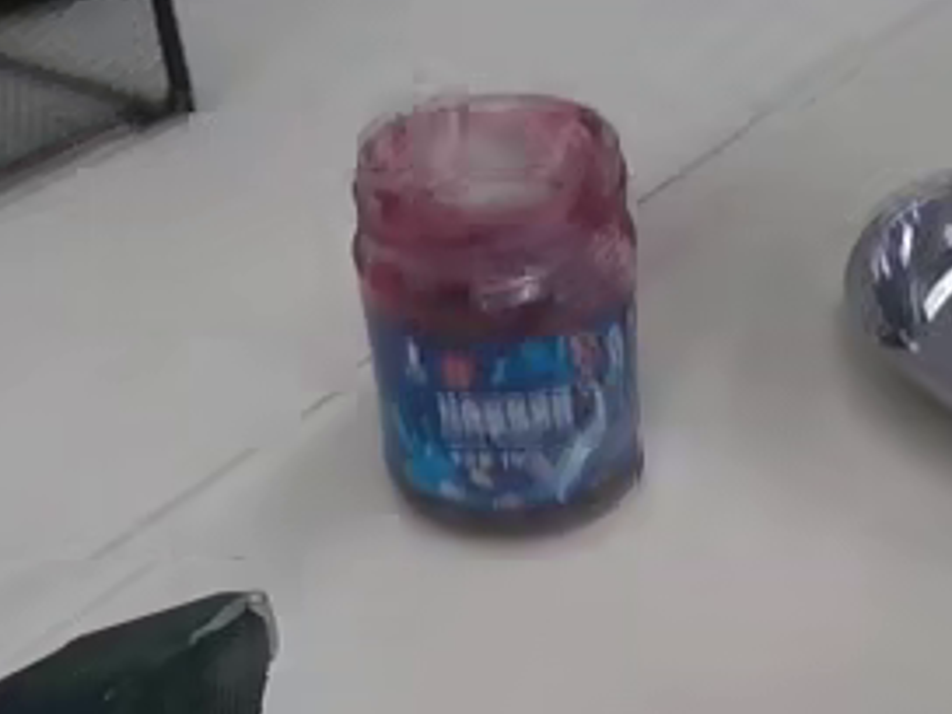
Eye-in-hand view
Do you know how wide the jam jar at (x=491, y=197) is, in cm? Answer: 5.2 cm
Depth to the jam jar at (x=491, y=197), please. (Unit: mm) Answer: 258 mm
